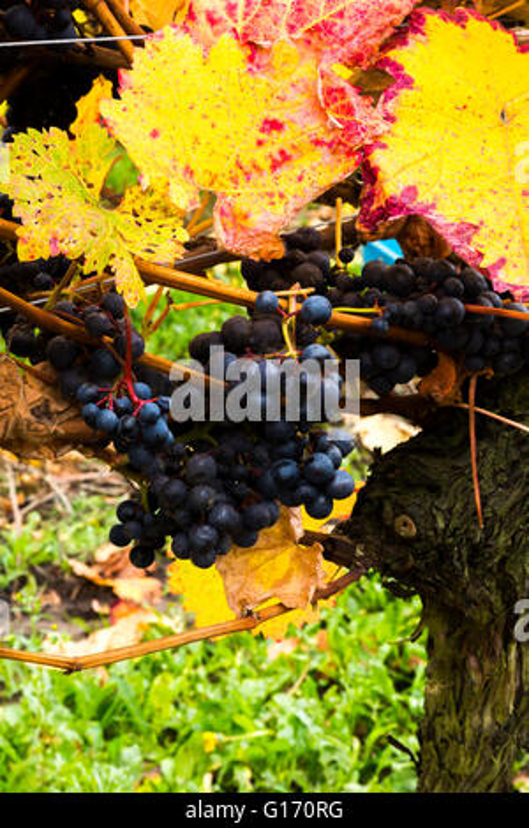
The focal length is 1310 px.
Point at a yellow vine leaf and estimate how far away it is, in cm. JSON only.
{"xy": [238, 131], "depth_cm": 57.1}
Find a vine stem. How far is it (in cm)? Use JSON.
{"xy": [249, 298], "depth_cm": 59.4}
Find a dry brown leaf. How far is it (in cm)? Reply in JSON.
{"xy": [274, 568], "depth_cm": 64.0}
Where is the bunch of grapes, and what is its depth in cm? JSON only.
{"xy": [203, 453], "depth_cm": 58.4}
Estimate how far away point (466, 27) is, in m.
0.584
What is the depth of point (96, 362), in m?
0.590
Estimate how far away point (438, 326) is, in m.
0.624
